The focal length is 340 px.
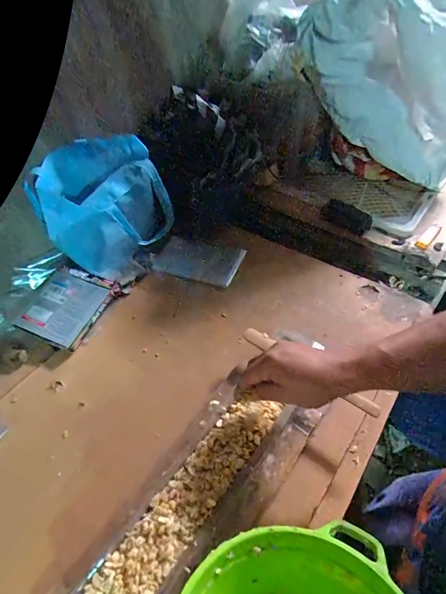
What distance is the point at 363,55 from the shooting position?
73.6 centimetres

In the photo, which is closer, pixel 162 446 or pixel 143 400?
pixel 162 446

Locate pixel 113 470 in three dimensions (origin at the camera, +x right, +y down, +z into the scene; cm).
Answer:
(-15.9, 25.3, 49.3)

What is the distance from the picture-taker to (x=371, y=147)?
2.623 feet

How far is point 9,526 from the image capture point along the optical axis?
1.565 feet

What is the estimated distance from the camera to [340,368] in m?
0.383

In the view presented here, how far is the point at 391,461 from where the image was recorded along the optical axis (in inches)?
47.70

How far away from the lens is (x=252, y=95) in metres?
0.797

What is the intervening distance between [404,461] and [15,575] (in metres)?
1.210

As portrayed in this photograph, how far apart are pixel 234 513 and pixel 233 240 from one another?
52.0cm

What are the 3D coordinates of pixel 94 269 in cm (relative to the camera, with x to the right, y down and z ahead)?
(-27.1, -5.8, 71.7)

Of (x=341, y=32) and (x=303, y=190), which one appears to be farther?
(x=303, y=190)

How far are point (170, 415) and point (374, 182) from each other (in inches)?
28.44

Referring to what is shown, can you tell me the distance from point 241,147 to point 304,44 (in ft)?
0.735

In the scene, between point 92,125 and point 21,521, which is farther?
point 92,125

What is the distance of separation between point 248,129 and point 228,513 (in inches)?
32.08

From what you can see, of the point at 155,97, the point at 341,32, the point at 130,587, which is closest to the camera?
the point at 130,587

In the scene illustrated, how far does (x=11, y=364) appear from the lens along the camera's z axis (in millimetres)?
634

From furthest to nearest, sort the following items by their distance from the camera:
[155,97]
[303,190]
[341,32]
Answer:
[303,190]
[155,97]
[341,32]

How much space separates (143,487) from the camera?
469 mm

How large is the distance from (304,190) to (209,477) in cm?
66.9

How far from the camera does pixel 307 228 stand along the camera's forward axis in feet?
2.514

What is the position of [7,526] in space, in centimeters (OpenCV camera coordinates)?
(-30.3, 32.3, 47.7)
